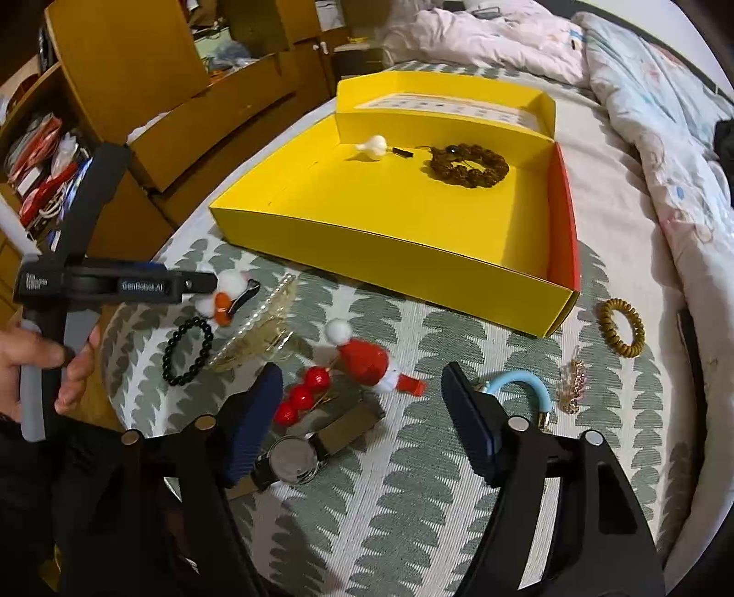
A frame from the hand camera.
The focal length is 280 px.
1. Is the spot at pixel x=178, y=410 farther from the camera than the spot at pixel x=276, y=200, or is it the other way around? Reply in plain English.
The spot at pixel x=276, y=200, I'd say.
2. State how much farther from the camera the spot at pixel x=303, y=309 is than the spot at pixel x=170, y=439. Reply in plain English.
0.184 metres more distance.
3. is the spot at pixel x=192, y=225 further away than 0.8 metres from cam
Yes or no?
no
4. How much extra distance from the camera does the spot at pixel x=125, y=228 have compared with the spot at pixel x=228, y=366? Reply in plain English.
About 0.576 metres.
5. What is the distance between the spot at pixel x=276, y=200 and the spot at pixel x=303, y=309, measured point to point? Reply in plain English.
0.172 metres or so.
